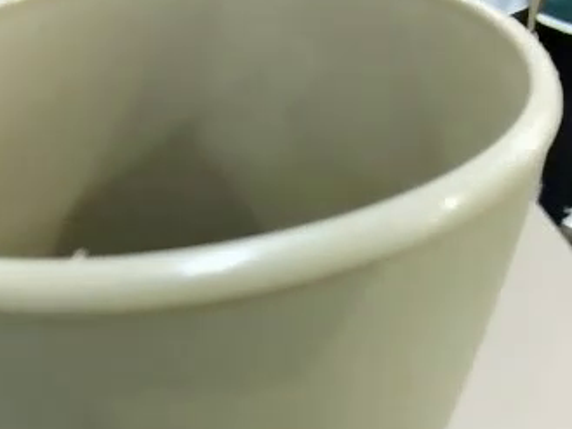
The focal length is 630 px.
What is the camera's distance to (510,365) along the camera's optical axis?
52.7 cm

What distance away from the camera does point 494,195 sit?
5.2 centimetres

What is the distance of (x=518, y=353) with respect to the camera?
1.771 ft

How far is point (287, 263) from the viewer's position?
0.047m

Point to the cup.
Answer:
[190, 336]

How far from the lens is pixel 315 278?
0.155ft

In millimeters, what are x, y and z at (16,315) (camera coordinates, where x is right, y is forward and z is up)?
(-21, 45, -8)

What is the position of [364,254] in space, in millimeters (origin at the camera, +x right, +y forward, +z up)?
(6, 48, -3)

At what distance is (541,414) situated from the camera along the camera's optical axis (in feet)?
1.574

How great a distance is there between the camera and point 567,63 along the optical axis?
181.0 centimetres

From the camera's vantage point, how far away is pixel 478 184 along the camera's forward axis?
0.052 metres
